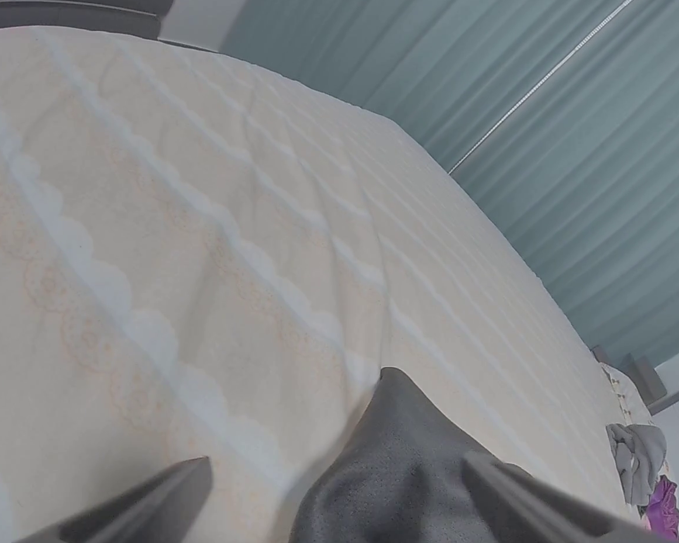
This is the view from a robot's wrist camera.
the surface at (596,421) vs the surface at (248,339) farther: the surface at (596,421)
greater camera distance (the surface at (524,123), the surface at (372,289)): the surface at (524,123)
the surface at (363,92) z distance from camera: 58.4 inches
depth at the surface at (607,217): 46.5 inches
